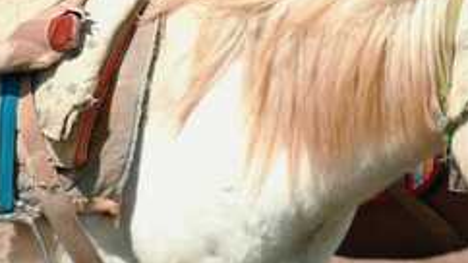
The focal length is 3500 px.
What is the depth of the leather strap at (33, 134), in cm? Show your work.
Edge pixels: (23, 78), (53, 190)
True size ≈ 19.8 cm
Size in the image = √((53 - 23)² + (190 - 78)²) = 116 px
Distance from the camera = focal length × true size / size in the image = 3500 × 19.8 / 116 = 597.4 cm
